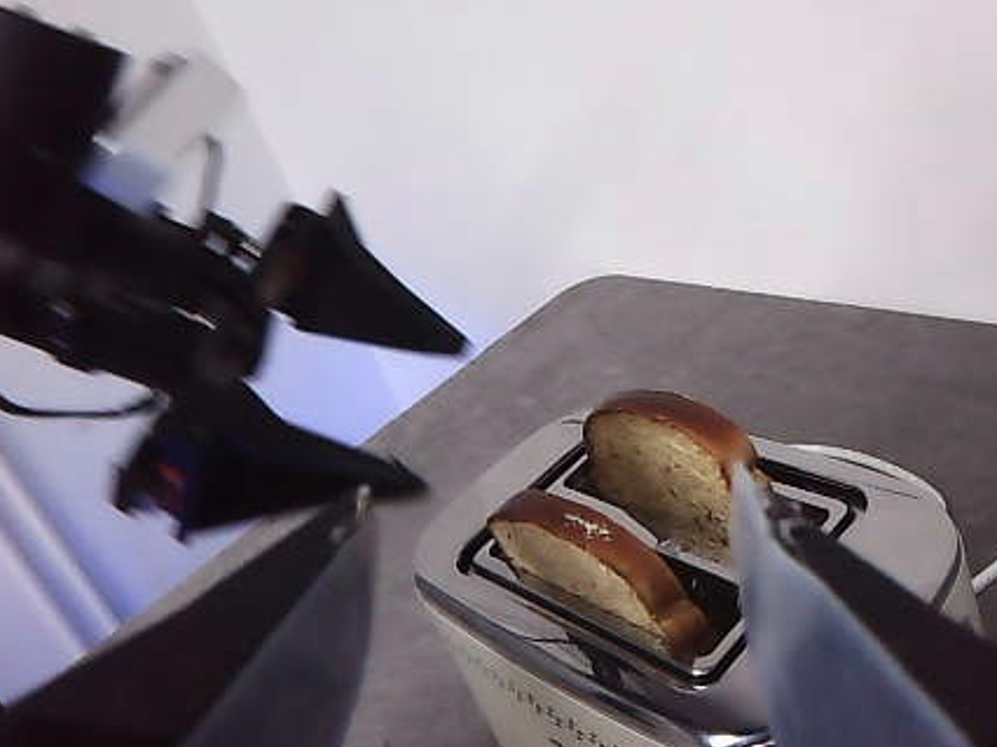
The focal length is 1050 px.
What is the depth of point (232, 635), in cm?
9.0
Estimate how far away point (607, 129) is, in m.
1.04
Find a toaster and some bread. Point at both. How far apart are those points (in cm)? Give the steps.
Toaster: at (581, 701), depth ≈ 41.5 cm
Bread: at (567, 549), depth ≈ 41.7 cm
Gap across the image ≈ 5.9 cm
Depth gap = 41.7 - 41.5 = 0.2 cm
Total distance = √(gap across the image² + depth gap²) = √(5.9² + 0.2²) = 5.9 cm
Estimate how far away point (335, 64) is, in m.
1.31
